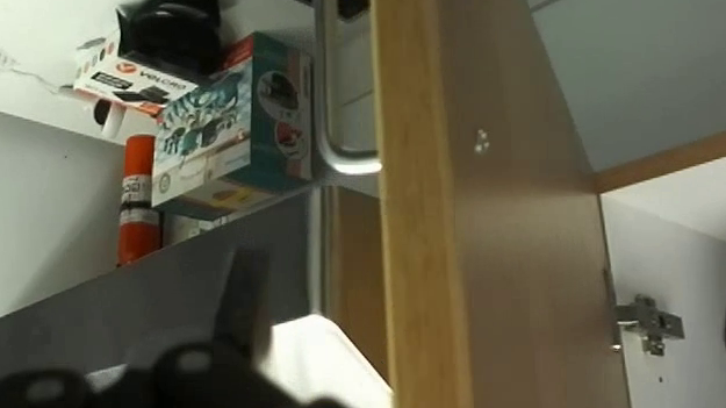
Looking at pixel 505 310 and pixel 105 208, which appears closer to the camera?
pixel 505 310

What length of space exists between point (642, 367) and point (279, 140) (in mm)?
869

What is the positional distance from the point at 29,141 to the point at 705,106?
1362mm

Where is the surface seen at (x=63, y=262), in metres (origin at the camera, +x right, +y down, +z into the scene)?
(-0.632, 0.122, 1.776)

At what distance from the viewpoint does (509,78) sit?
1.059ft

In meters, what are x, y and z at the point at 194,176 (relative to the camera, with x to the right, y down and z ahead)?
(-0.289, -0.048, 1.446)

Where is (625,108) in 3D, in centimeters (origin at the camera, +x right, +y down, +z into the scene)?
(31.4, -11.5, 103.3)

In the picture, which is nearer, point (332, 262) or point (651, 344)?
point (332, 262)

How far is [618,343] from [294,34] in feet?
3.20

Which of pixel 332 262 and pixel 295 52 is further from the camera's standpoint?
pixel 295 52

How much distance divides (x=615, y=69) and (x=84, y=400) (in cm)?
102.4

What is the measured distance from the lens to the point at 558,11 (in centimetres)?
112.9

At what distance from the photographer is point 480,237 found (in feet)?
0.76

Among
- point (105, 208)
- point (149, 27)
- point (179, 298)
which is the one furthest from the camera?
point (105, 208)

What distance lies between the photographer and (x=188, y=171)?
146.1 centimetres

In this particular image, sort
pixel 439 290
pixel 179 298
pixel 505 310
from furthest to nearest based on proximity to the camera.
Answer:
pixel 179 298 → pixel 505 310 → pixel 439 290

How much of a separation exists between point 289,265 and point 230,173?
0.88 metres

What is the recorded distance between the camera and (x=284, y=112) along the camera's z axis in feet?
4.62

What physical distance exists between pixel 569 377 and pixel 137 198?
1415 mm

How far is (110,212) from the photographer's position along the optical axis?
1869 mm

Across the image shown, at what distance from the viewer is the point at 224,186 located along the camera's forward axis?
1401 mm

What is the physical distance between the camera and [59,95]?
64.82 inches

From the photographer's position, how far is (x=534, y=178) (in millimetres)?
349
